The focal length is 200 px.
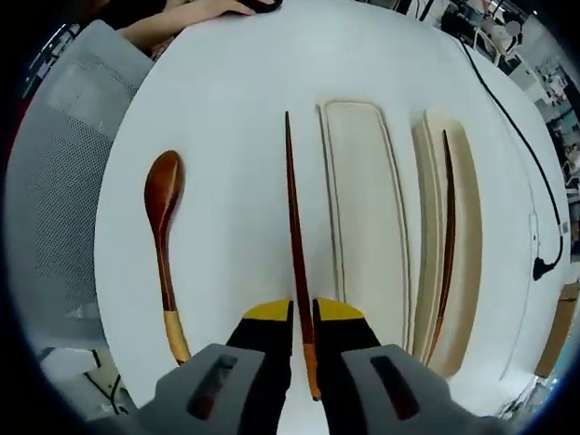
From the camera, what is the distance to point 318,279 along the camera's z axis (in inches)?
4.92

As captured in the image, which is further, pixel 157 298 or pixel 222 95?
pixel 222 95

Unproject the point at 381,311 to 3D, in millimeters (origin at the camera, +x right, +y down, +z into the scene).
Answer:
(64, 67, 118)

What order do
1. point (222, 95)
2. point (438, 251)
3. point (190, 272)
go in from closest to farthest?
1. point (438, 251)
2. point (190, 272)
3. point (222, 95)

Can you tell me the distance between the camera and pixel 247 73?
0.157 metres

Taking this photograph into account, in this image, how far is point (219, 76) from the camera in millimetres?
158

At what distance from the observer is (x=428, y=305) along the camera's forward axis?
107 mm

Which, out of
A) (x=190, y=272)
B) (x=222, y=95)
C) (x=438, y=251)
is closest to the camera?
(x=438, y=251)

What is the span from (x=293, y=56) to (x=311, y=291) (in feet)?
0.732

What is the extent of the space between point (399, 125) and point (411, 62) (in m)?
0.132

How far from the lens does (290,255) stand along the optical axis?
128mm

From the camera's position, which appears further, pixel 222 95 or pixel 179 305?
pixel 222 95

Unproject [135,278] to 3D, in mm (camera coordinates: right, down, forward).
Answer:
(-140, 56, 131)

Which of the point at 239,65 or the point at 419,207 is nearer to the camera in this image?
the point at 419,207

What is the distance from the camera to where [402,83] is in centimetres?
14.9

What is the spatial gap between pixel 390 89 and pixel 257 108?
13.2cm

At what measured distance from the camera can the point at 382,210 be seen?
129mm

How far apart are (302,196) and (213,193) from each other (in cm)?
6.5

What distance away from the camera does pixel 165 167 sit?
0.435ft

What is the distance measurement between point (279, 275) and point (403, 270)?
0.088 metres

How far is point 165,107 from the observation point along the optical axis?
157 mm

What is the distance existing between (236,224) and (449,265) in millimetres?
163

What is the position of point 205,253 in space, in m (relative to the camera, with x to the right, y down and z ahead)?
(-0.061, 0.026, 0.131)
